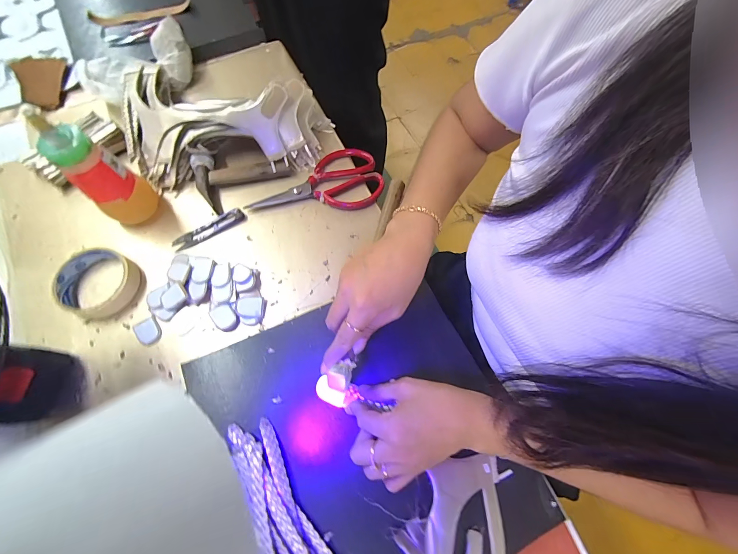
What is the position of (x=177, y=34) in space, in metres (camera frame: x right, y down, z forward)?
(-0.303, -0.385, 0.502)

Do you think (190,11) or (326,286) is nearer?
(326,286)

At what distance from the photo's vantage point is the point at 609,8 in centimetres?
17.2

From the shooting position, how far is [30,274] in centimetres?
40.7

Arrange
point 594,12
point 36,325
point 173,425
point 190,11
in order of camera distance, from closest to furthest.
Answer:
point 173,425, point 594,12, point 36,325, point 190,11

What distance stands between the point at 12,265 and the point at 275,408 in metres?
0.400

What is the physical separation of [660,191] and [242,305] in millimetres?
388

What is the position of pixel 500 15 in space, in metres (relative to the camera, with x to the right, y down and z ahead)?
(0.693, -1.378, 1.668)

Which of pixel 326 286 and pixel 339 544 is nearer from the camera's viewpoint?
pixel 339 544

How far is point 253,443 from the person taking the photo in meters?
0.318

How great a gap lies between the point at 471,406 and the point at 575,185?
0.659ft

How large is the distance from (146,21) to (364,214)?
527 mm

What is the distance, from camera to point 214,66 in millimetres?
545

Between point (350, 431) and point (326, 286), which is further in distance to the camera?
point (326, 286)

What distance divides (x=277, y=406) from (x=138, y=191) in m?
0.339

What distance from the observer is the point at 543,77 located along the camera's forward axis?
0.702ft

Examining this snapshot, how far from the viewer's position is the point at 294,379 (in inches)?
13.89

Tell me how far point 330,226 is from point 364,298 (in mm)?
192

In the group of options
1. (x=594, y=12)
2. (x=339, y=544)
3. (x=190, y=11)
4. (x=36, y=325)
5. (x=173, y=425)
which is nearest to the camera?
(x=173, y=425)

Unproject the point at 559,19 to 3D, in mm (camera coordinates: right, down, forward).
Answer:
(118, -160, 197)

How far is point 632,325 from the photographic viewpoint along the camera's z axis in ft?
0.602

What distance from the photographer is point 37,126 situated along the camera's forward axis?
0.309 meters

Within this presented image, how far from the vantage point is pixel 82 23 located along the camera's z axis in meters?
0.548
